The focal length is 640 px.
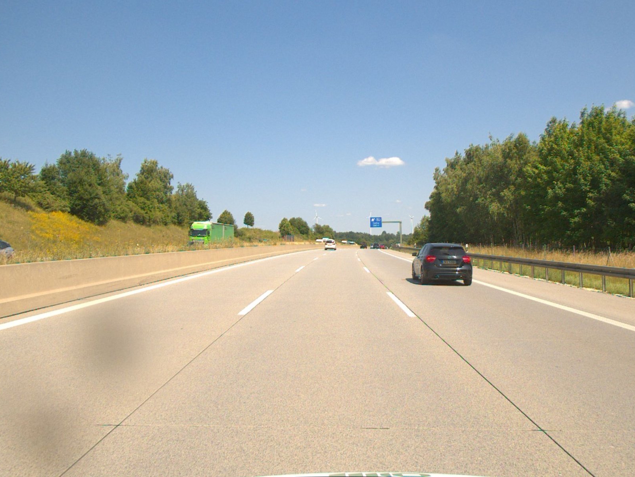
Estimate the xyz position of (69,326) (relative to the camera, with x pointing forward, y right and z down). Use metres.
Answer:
(11.03, -4.18, 1.42)

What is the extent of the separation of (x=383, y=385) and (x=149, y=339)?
427 centimetres

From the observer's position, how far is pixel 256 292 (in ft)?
59.8

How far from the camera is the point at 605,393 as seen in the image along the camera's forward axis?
6.44 m

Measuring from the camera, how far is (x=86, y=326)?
1113 cm

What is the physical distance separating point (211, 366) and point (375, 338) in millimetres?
3207

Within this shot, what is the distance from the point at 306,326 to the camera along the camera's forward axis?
37.2 ft

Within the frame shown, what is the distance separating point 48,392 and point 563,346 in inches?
271

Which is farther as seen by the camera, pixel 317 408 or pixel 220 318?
pixel 220 318

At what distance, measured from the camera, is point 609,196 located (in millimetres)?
45106

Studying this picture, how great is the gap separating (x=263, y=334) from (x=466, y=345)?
3182 millimetres

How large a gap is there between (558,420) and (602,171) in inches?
1841

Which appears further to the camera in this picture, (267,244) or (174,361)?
(267,244)

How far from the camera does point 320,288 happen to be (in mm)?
19677

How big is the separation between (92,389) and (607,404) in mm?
5074

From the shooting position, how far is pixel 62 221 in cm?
8123

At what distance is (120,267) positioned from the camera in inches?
741

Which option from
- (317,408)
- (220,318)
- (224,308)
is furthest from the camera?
(224,308)

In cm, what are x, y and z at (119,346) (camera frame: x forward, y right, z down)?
(917, -279, 145)

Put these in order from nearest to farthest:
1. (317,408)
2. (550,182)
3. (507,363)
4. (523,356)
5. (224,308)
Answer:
1. (317,408)
2. (507,363)
3. (523,356)
4. (224,308)
5. (550,182)

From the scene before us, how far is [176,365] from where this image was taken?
25.5 ft

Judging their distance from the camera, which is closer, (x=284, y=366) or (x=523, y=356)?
(x=284, y=366)

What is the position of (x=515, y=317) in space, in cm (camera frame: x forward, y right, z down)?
(1285, 401, 153)
